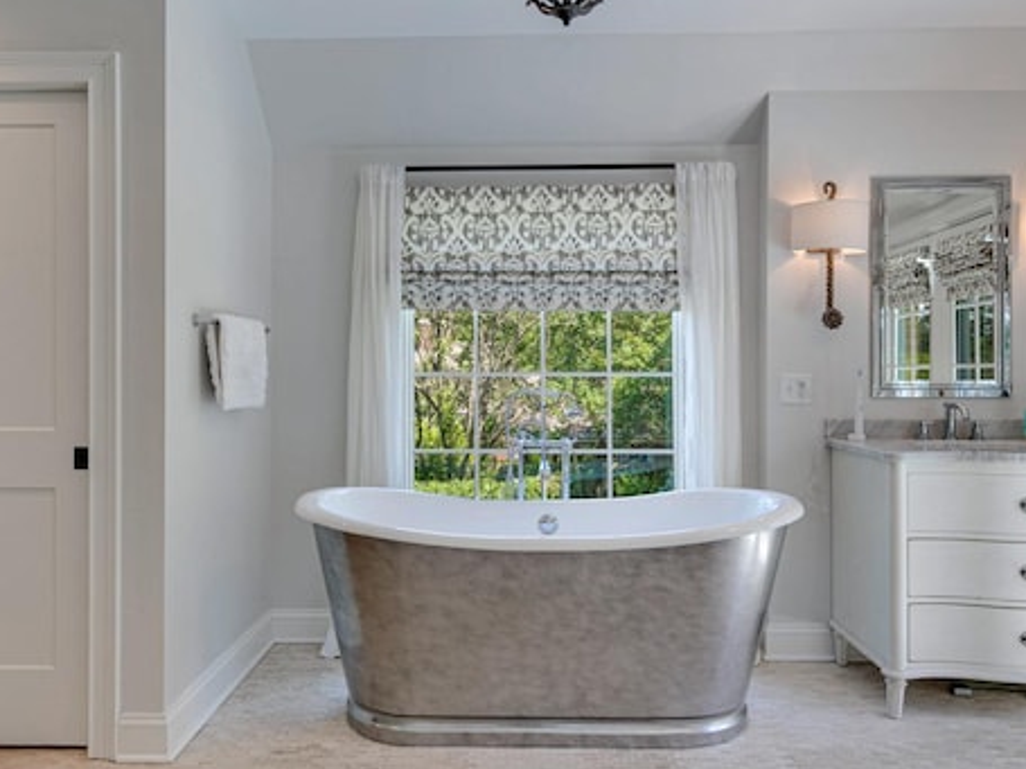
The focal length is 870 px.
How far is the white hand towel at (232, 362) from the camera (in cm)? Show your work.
Endpoints: (234, 315), (236, 410)
Actual size: about 32.0 cm
Size in the image = sqrt((236 - 234)^2 + (410 - 315)^2) = 95 px
Depth = focal length * actual size / size in the image = 870 * 32.0 / 95 = 293.1 cm
